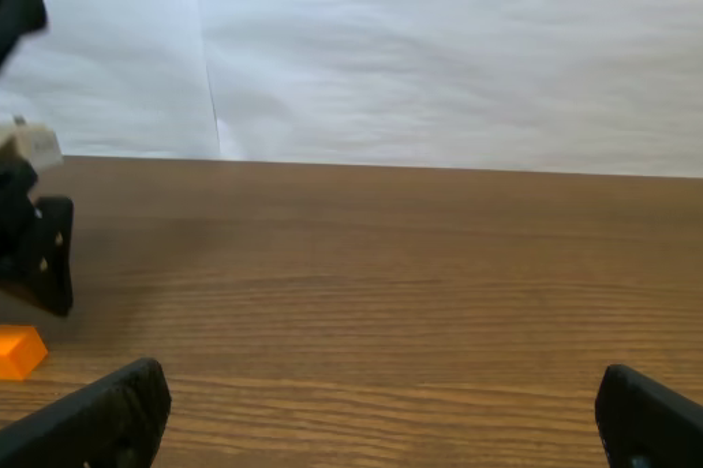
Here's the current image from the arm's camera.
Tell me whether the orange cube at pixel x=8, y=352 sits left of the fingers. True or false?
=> True.
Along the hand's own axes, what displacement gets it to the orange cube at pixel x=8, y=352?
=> 24.8 cm to the left / 12.5 cm down / 14.8 cm forward.
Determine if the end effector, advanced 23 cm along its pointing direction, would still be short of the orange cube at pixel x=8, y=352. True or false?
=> False.
